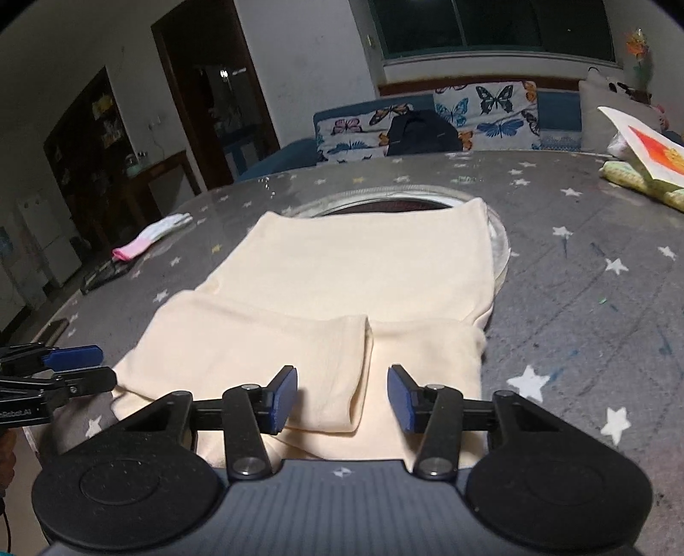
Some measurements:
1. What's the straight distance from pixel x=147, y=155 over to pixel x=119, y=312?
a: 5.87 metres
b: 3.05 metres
b
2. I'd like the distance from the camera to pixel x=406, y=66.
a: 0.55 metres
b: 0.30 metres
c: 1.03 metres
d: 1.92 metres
d
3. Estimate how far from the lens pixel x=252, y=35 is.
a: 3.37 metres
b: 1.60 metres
b
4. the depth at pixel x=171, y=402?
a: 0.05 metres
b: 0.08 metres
b
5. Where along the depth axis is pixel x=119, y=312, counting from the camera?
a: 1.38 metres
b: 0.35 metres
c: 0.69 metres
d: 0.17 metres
b
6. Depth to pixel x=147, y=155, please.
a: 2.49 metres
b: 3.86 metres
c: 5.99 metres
a
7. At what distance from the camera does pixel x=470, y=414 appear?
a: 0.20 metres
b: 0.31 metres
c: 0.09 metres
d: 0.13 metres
c
